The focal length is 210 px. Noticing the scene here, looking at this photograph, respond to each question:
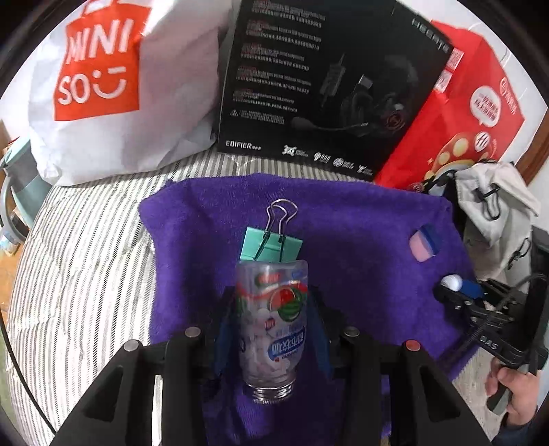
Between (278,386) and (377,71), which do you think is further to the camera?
(377,71)

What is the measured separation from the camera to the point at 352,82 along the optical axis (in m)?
0.149

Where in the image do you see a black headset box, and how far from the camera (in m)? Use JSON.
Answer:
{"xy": [326, 85], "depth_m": 0.155}

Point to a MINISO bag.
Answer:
(102, 85)

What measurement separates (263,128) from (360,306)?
0.194 meters

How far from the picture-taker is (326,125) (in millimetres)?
194

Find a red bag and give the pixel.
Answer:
(473, 113)

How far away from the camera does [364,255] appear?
0.186m

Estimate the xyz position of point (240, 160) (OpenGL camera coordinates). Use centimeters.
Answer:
(-3.5, 8.8, -22.5)

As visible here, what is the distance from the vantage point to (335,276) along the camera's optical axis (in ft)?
0.550

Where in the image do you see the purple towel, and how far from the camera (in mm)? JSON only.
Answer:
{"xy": [357, 247], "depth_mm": 189}

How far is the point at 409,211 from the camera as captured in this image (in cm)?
22.3

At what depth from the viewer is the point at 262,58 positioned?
13.3 cm

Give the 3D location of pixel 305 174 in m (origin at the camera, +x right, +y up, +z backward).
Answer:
(0.040, 0.074, -0.236)

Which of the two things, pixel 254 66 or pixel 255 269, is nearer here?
pixel 255 269

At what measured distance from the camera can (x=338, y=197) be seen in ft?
0.618

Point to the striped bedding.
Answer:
[79,274]

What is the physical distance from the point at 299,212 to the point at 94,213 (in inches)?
7.89

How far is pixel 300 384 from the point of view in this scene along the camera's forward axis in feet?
0.387

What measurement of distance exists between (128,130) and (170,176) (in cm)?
7.6

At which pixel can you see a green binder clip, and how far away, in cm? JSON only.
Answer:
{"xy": [270, 243], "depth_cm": 14.9}

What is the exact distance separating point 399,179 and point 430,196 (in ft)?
0.168

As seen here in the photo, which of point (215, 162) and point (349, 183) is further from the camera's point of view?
point (215, 162)
